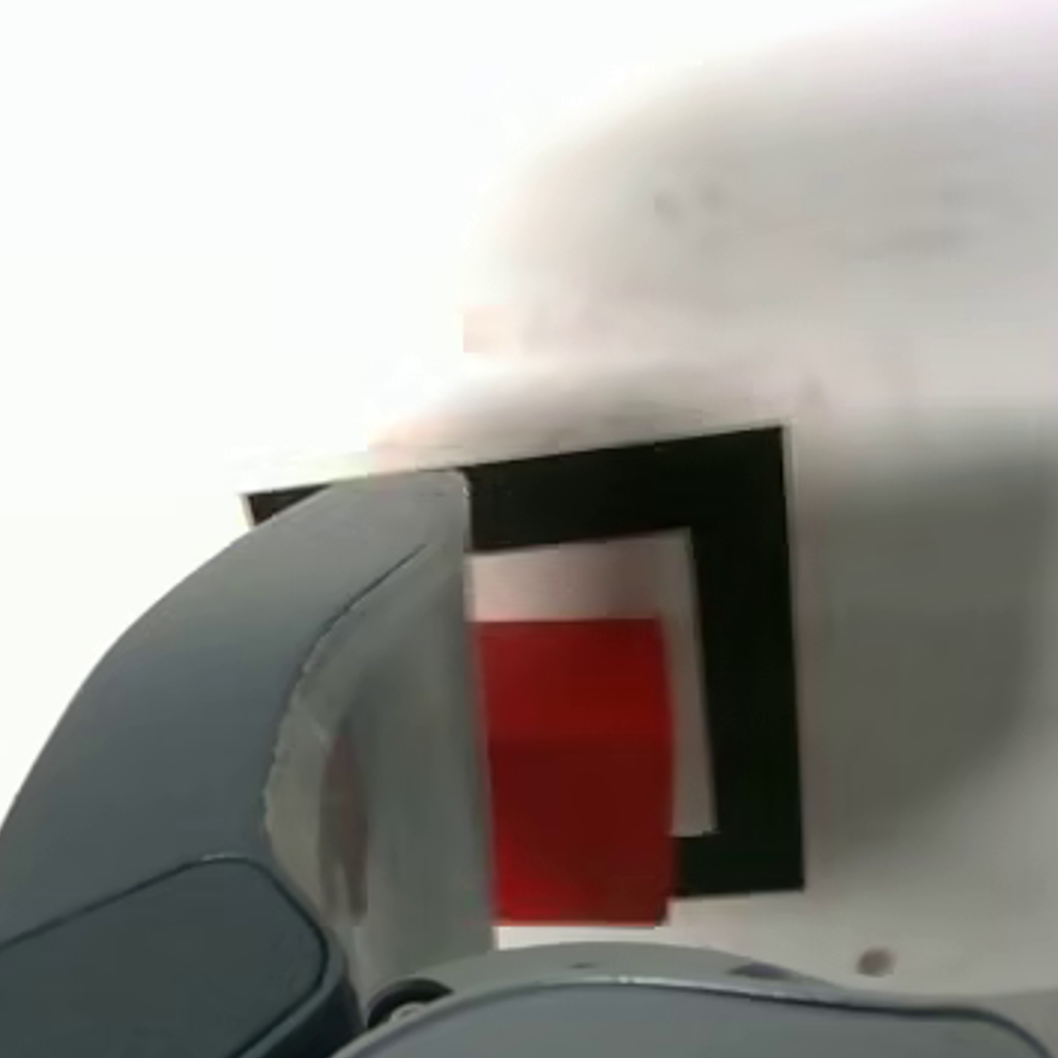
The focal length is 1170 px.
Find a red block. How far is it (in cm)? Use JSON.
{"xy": [578, 727], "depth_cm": 19.1}
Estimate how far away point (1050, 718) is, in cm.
22.2
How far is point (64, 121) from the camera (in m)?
0.186
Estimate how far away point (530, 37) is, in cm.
17.4
